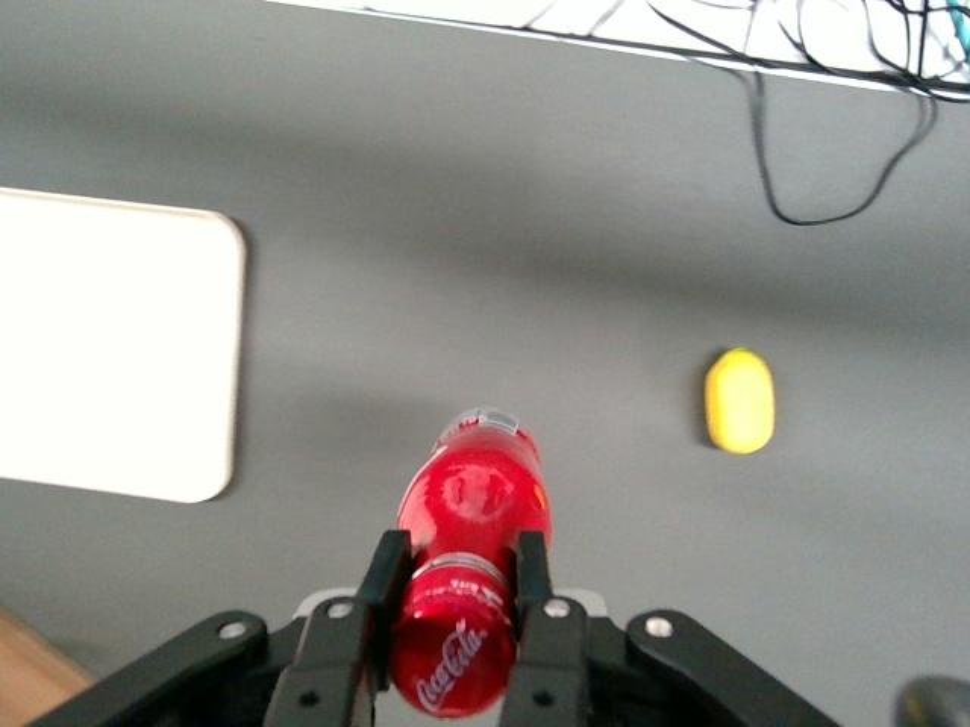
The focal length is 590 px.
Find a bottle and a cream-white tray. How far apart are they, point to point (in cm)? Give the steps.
Bottle: at (466, 568), depth ≈ 12.9 cm
Cream-white tray: at (106, 355), depth ≈ 53.0 cm
Offset across the image ≈ 35.1 cm
Depth offset = 53.0 - 12.9 = 40.1 cm
Straight-line distance = √(offset across the image² + depth offset²) = √(35.1² + 40.1²) = 53.3 cm
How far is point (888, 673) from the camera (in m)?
0.53
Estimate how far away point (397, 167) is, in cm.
50.5
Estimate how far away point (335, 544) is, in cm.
54.1
